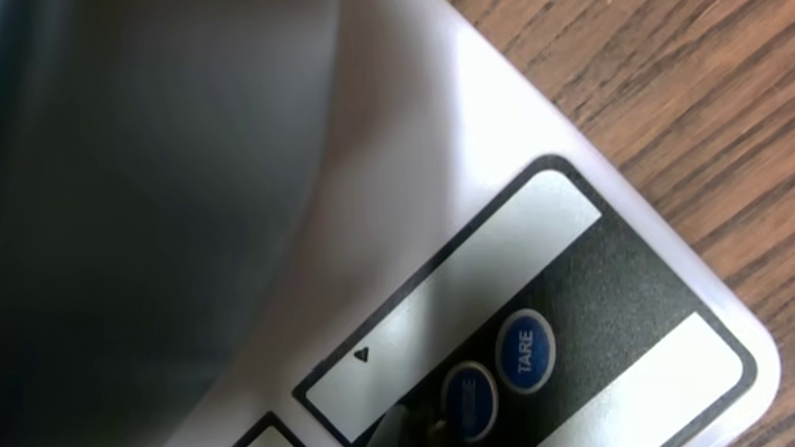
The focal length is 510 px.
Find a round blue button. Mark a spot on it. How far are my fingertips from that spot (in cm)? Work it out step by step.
Where the fingertips would meet: pixel (420, 432), depth ≈ 9.5 cm
Round blue button: pixel (526, 339), depth ≈ 9.4 cm
Forward = object depth − fingertip depth = 9.4 − 9.5 = -0.1 cm
Right of the fingertips ≈ 2.0 cm
Down from the fingertips ≈ -1.8 cm
Total distance = √(forward² + right² + down²) = √((-0.1)² + 2.0² + (-1.8)²) = 2.7 cm
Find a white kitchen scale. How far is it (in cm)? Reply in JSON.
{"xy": [477, 220], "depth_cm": 9.4}
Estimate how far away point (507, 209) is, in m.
0.093
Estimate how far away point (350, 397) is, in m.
0.099
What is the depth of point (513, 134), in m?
0.093
